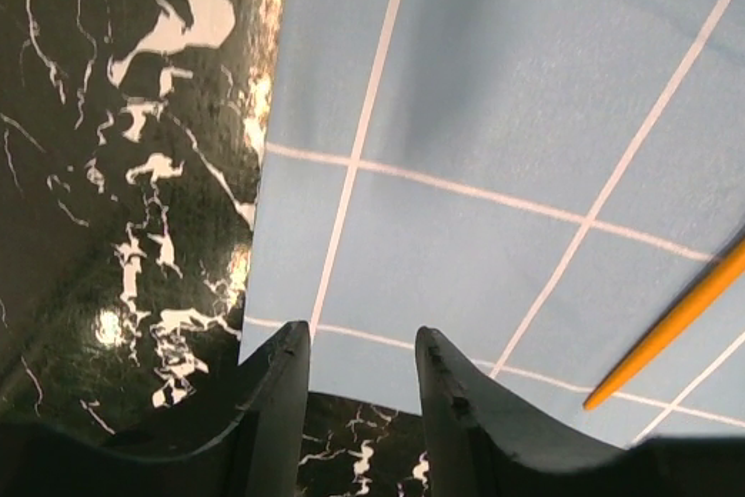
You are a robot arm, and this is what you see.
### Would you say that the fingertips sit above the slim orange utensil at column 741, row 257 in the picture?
no

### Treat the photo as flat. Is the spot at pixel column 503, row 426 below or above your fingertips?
below

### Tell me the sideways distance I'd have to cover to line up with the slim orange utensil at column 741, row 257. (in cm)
right: 12.7 cm

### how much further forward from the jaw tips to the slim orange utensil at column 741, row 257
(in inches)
about 1.6 in

